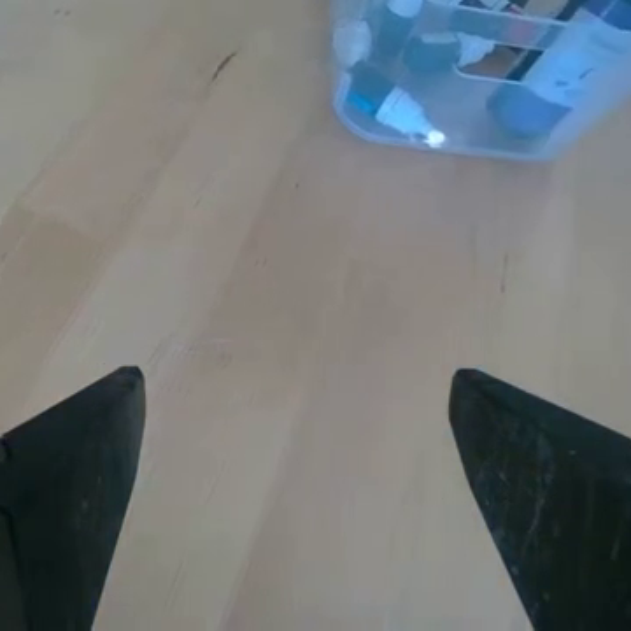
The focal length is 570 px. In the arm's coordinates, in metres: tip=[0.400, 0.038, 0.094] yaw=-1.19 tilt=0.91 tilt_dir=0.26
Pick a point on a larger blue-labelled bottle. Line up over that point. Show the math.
Larger blue-labelled bottle: pixel (531, 104)
Going straight down, the gripper lands at: (230, 518)
Error right in the picture ~ 0.126 m
Error up in the picture ~ 0.172 m
Picture right, in the arm's axes = (cos(yaw), sin(yaw)) = (cos(-1.19), sin(-1.19)) = (0.372, -0.928)
Picture up, in the arm's axes = (-sin(yaw), cos(yaw)) = (0.928, 0.372)
Move = error right * picture right + error up * picture up = 0.126 * (0.372, -0.928) + 0.172 * (0.928, 0.372) = (0.206, -0.053) m
New position = tip + move = (0.400, 0.038) + (0.206, -0.053) = (0.606, -0.015) m
Distance to move = sqrt(0.206**2 + (-0.053)**2) = 0.213 m
Lined up already (within 0.02 m)? 0.213 >= 0.02, so no
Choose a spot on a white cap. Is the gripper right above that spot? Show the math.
White cap: pixel (398, 114)
Going straight down, the gripper lands at: (230, 518)
Error right in the picture ~ 0.073 m
Error up in the picture ~ 0.180 m
Picture right, in the arm's axes = (cos(yaw), sin(yaw)) = (cos(-1.19), sin(-1.19)) = (0.372, -0.928)
Picture up, in the arm's axes = (-sin(yaw), cos(yaw)) = (0.928, 0.372)
Move = error right * picture right + error up * picture up = 0.073 * (0.372, -0.928) + 0.180 * (0.928, 0.372) = (0.194, -0.001) m
New position = tip + move = (0.400, 0.038) + (0.194, -0.001) = (0.594, 0.037) m
Distance to move = sqrt(0.194**2 + (-0.001)**2) = 0.194 m
Lined up (within 0.02 m)? 0.194 >= 0.02, so no
